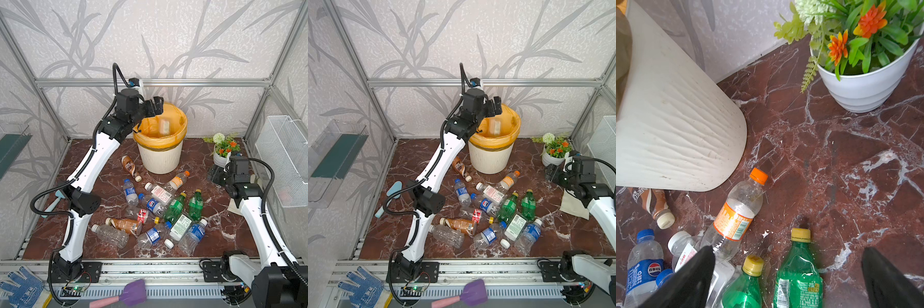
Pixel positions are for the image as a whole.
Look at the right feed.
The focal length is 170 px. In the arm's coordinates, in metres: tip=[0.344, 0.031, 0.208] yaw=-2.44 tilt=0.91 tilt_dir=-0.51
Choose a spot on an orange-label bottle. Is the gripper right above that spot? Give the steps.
Orange-label bottle: pixel (734, 215)
Going straight down, the gripper lands at: (838, 235)
Error right in the image ≈ -0.153 m
Error up in the image ≈ 0.028 m
Image right, in the arm's axes = (cos(yaw), sin(yaw)) = (cos(-2.44), sin(-2.44)) = (-0.764, -0.645)
Image up, in the arm's axes = (-sin(yaw), cos(yaw)) = (0.645, -0.764)
Move = error right * image right + error up * image up = -0.153 * (-0.764, -0.645) + 0.028 * (0.645, -0.764) = (0.135, 0.077) m
Target = tip + move = (0.344, 0.031) + (0.135, 0.077) = (0.479, 0.108) m
Length of the move = sqrt(0.135^2 + 0.077^2) = 0.155 m
Lined up (within 0.02 m)? 0.155 >= 0.02, so no
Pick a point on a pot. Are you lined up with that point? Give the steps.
Pot: pixel (865, 85)
Going straight down, the gripper lands at: (838, 235)
Error right in the image ≈ 0.065 m
Error up in the image ≈ 0.161 m
Image right, in the arm's axes = (cos(yaw), sin(yaw)) = (cos(-2.44), sin(-2.44)) = (-0.764, -0.645)
Image up, in the arm's axes = (-sin(yaw), cos(yaw)) = (0.645, -0.764)
Move = error right * image right + error up * image up = 0.065 * (-0.764, -0.645) + 0.161 * (0.645, -0.764) = (0.054, -0.165) m
Target = tip + move = (0.344, 0.031) + (0.054, -0.165) = (0.398, -0.134) m
Length of the move = sqrt(0.054^2 + (-0.165)^2) = 0.174 m
Lined up (within 0.02 m)? 0.174 >= 0.02, so no
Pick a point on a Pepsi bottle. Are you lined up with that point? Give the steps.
Pepsi bottle: pixel (644, 269)
Going straight down, the gripper lands at: (838, 235)
Error right in the image ≈ -0.370 m
Error up in the image ≈ -0.059 m
Image right, in the arm's axes = (cos(yaw), sin(yaw)) = (cos(-2.44), sin(-2.44)) = (-0.764, -0.645)
Image up, in the arm's axes = (-sin(yaw), cos(yaw)) = (0.645, -0.764)
Move = error right * image right + error up * image up = -0.370 * (-0.764, -0.645) + (-0.059) * (0.645, -0.764) = (0.245, 0.284) m
Target = tip + move = (0.344, 0.031) + (0.245, 0.284) = (0.589, 0.315) m
Length of the move = sqrt(0.245^2 + 0.284^2) = 0.375 m
Lined up (within 0.02 m)? 0.375 >= 0.02, so no
